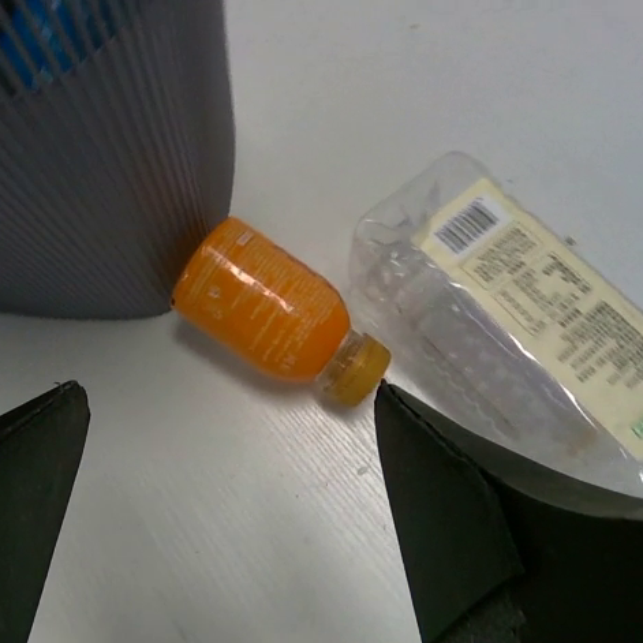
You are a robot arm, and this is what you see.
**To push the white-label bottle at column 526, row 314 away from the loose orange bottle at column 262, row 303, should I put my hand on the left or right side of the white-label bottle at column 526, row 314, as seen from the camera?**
left

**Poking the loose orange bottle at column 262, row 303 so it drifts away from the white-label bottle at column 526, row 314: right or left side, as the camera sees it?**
right

